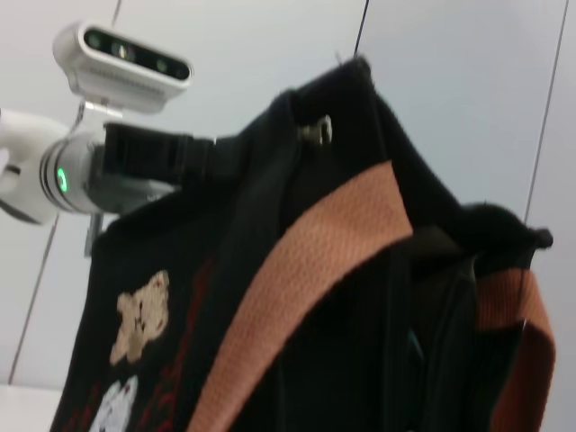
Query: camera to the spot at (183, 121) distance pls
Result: ~0.856 m
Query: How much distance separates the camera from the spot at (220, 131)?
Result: ~0.888 m
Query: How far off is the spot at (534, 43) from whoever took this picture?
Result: ~0.703 m
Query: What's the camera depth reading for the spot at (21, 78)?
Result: ~0.734 m
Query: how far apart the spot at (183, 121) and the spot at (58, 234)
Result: ~0.250 m
